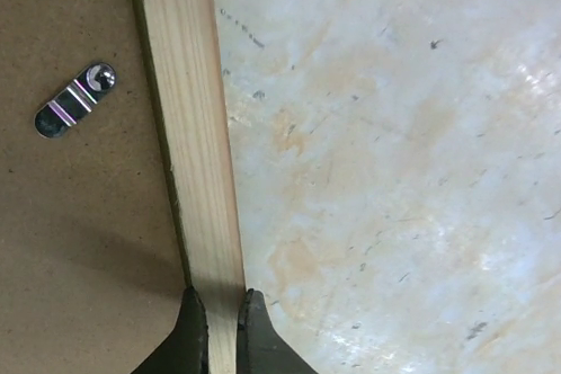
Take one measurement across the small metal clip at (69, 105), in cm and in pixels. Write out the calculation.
Real size ≈ 2.6 cm
Endpoints: (39, 133), (111, 68)
Size in pixels = √((111 - 39)² + (133 - 68)²) = 97 px
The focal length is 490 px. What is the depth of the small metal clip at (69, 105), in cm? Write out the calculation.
Depth = focal length · real size / size in pixels = 490 · 2.6 / 97 = 13.1 cm
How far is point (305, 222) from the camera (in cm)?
16.8
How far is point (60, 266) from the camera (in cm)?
14.9
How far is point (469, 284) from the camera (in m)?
0.199
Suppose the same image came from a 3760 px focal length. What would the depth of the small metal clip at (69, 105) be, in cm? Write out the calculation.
Depth = focal length · real size / size in pixels = 3760 · 2.6 / 97 = 100.8 cm
